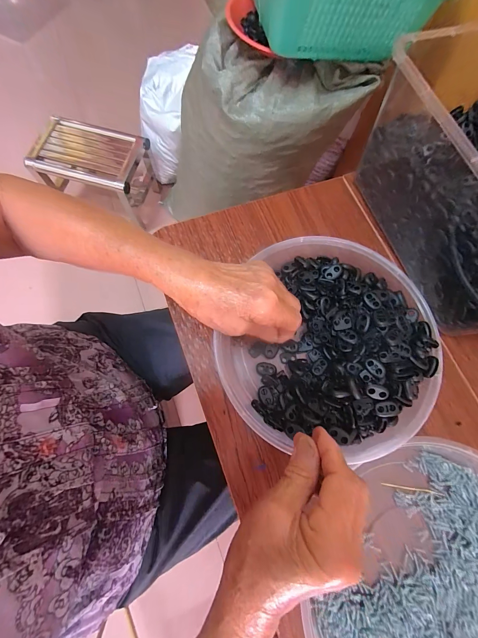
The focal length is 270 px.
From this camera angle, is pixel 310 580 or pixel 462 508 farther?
pixel 462 508

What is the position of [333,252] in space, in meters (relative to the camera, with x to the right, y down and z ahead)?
(0.107, -0.075, 0.309)

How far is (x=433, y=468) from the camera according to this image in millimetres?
276

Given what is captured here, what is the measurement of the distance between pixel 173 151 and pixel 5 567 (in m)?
0.936

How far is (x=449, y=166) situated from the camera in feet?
1.122

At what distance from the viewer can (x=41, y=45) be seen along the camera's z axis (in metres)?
1.178

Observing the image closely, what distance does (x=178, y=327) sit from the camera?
309mm

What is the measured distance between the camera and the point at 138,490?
286 mm

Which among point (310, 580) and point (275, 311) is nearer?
point (310, 580)

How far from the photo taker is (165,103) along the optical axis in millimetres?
766

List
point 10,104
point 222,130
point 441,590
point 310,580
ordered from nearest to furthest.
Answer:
point 310,580 < point 441,590 < point 222,130 < point 10,104

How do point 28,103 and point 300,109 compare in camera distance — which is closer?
point 300,109

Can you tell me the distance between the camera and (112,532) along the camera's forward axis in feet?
0.851

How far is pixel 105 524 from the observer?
0.256 m

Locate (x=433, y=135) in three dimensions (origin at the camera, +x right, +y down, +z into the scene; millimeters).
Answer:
(232, -219, 325)

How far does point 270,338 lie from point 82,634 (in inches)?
13.38

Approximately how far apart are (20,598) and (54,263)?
85.9cm

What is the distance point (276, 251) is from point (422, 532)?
1.026 feet

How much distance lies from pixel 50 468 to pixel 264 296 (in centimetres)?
21.0

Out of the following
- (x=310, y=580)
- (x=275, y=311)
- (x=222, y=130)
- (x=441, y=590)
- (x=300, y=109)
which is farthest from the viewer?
(x=222, y=130)

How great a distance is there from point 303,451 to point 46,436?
199 millimetres

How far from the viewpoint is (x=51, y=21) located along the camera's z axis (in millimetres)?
1199

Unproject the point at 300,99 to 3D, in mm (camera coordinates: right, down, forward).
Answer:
(100, -358, 445)
